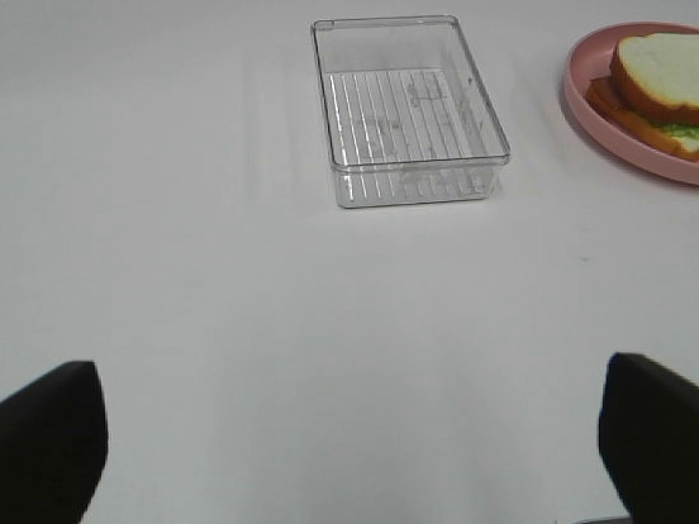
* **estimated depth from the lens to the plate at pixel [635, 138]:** 53 cm
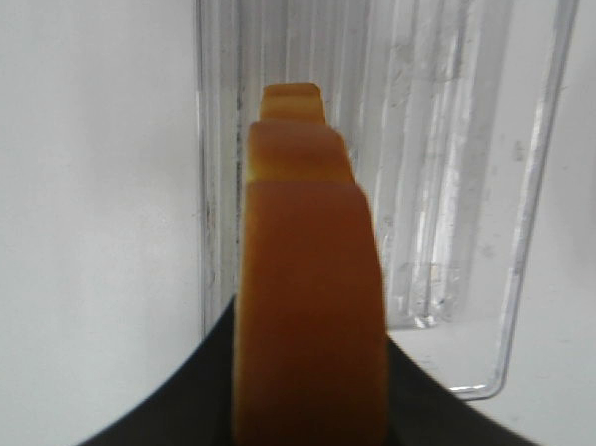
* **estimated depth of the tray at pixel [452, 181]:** 24 cm
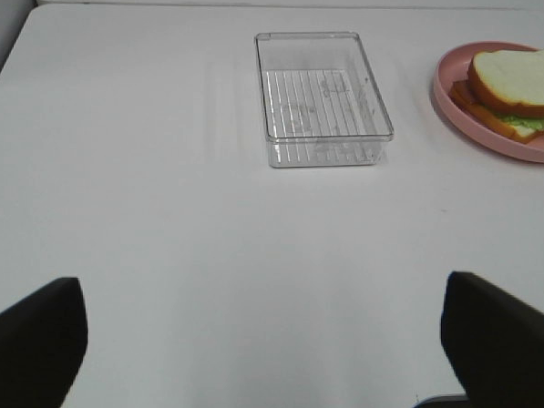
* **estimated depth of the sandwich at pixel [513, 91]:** 51 cm
